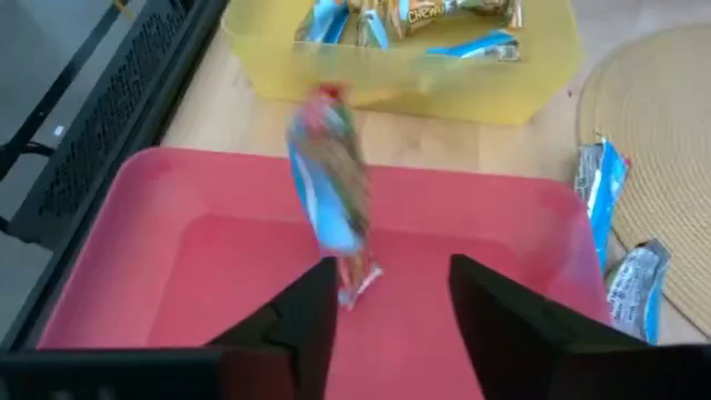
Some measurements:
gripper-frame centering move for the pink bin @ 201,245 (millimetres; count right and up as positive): (-121, -58)
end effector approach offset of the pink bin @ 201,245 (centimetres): 13.0
